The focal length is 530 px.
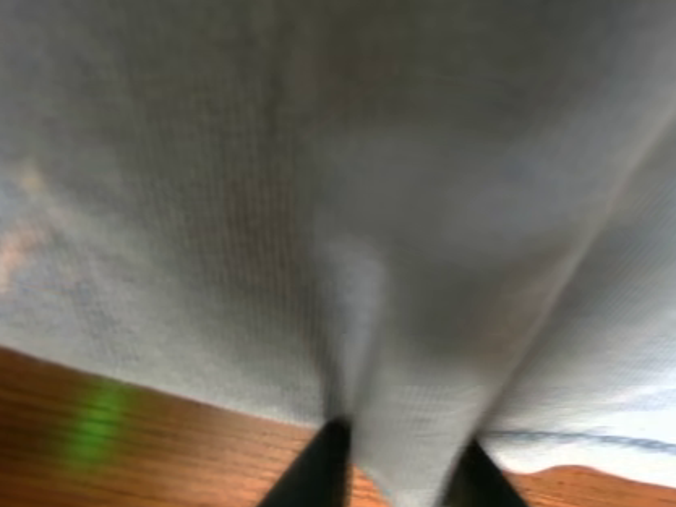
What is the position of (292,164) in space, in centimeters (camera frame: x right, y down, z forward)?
(-0.7, -1.4, 8.6)

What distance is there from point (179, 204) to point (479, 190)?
0.162 feet

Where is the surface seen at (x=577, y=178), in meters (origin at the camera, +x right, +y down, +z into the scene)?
(0.037, -0.012, 0.078)

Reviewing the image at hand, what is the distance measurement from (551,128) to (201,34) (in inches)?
2.03

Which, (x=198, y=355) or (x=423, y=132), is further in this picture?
(x=198, y=355)

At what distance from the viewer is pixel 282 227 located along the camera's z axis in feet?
0.298

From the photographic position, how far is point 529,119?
0.246 ft

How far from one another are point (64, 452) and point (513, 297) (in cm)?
10.9

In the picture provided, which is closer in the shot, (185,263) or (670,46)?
(670,46)

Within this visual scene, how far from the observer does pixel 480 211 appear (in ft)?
0.270

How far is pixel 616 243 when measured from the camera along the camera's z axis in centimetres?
8.6

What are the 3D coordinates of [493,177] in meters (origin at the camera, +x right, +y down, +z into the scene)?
(0.024, -0.012, 0.080)

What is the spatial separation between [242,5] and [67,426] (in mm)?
97

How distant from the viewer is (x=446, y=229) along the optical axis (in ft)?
0.278

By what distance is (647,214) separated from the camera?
8.3cm

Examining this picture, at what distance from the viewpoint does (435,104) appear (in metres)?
0.076

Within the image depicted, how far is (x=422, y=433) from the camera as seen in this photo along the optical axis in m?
0.092

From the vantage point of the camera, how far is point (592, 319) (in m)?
0.092

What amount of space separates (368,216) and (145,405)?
0.064 m
